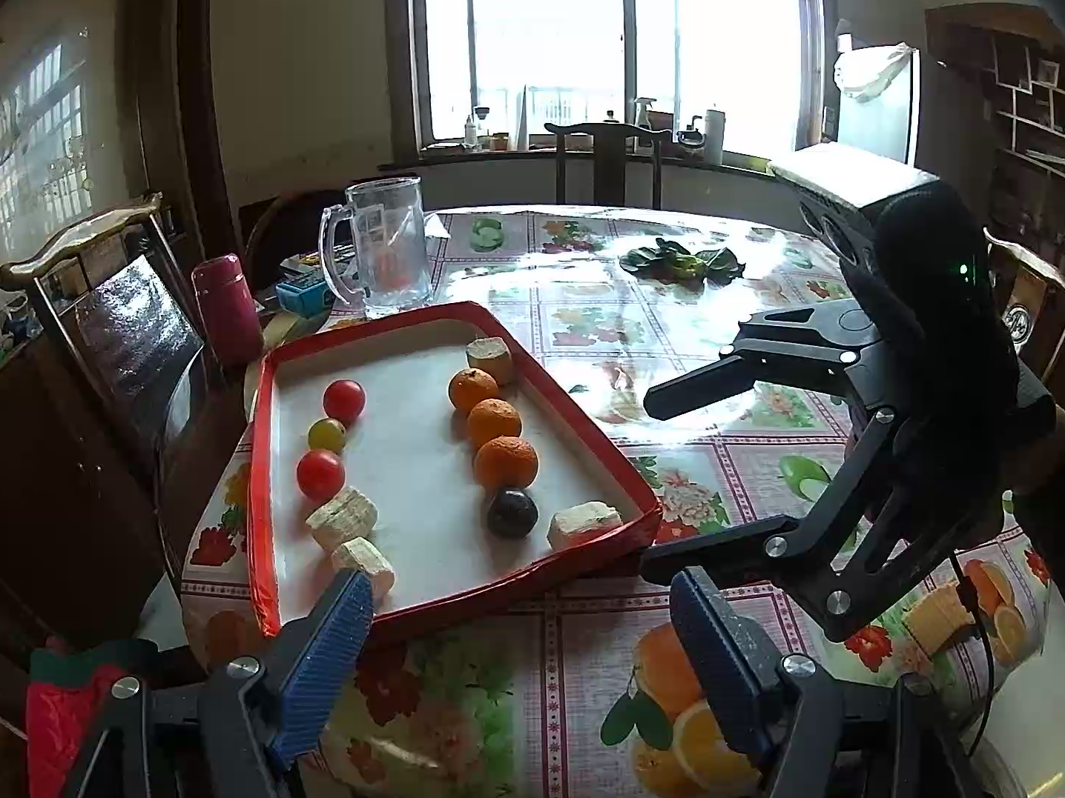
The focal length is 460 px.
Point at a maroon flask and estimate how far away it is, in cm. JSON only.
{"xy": [228, 310], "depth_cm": 43.8}
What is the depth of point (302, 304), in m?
0.490
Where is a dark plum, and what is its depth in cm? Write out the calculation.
Position in the image: (512, 513)
Opposite edges: (486, 514), (538, 514)
Span in pixels = 538 − 486 = 52 px
True span ≈ 2.8 cm
Distance = focal length × true span ÷ span in pixels = 460 × 2.8 ÷ 52 = 24.8 cm
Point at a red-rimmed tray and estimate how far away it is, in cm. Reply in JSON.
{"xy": [267, 484], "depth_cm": 26.0}
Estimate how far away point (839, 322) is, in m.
0.162
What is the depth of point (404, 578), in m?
0.225
